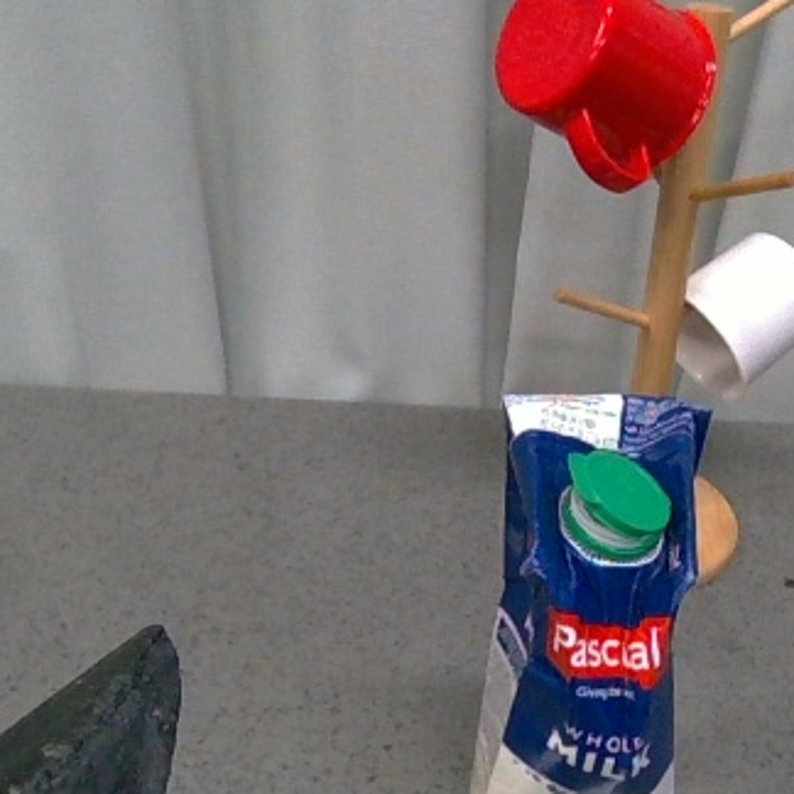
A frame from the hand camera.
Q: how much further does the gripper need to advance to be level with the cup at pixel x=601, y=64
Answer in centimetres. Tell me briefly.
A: The cup at pixel x=601, y=64: 33.9 cm.
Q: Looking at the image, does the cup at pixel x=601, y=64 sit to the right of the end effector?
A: yes
